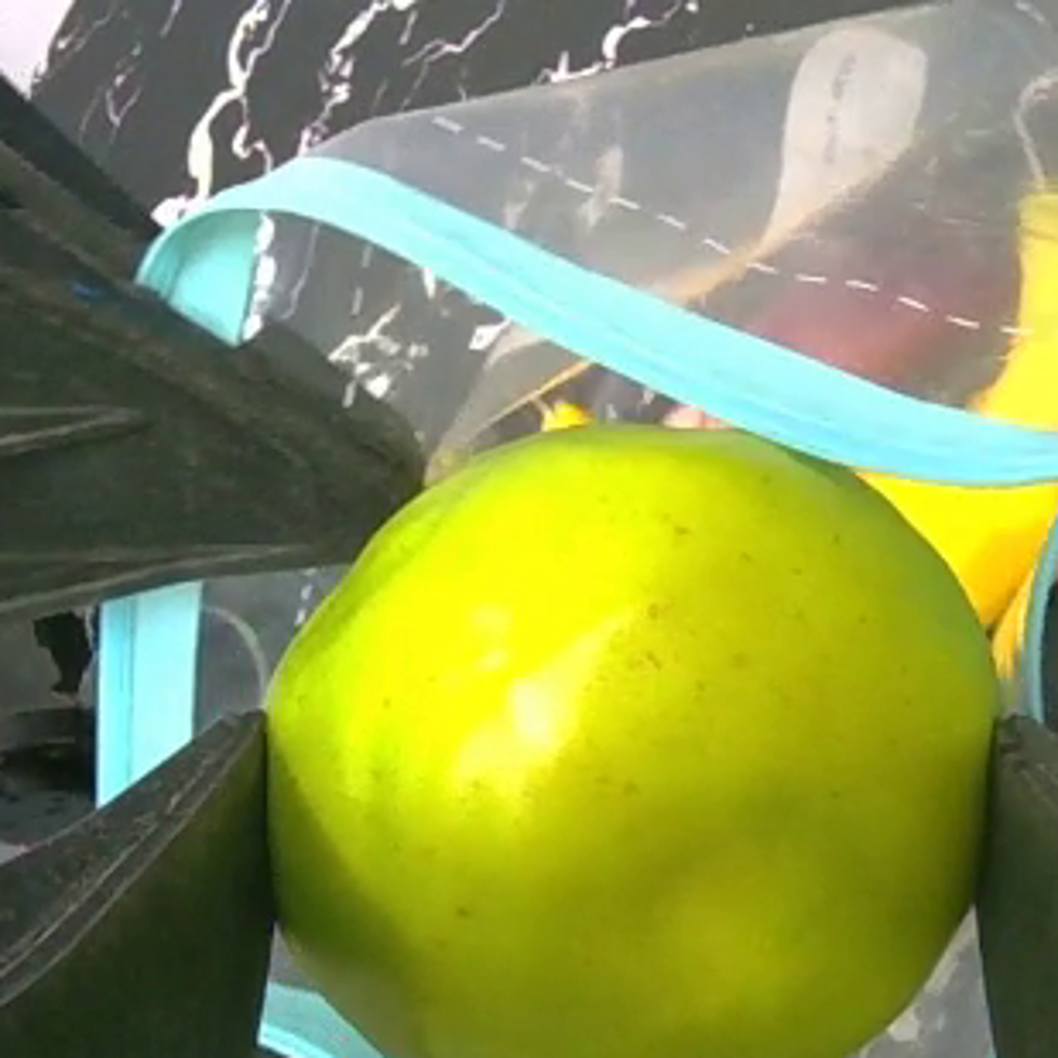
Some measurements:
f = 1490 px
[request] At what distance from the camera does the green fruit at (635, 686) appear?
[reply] 11.4 centimeters
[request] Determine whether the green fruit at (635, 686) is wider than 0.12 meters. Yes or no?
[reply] no
